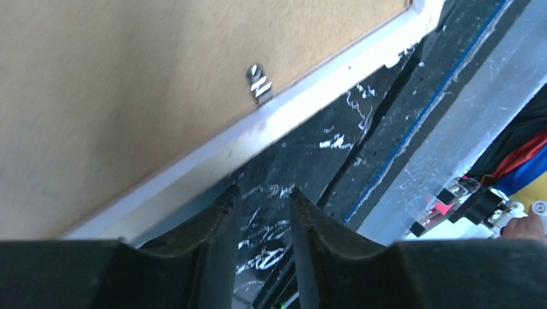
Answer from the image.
Side offset from my fingertips to the brown backing board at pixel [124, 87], in millimeters?
41 mm to the left.
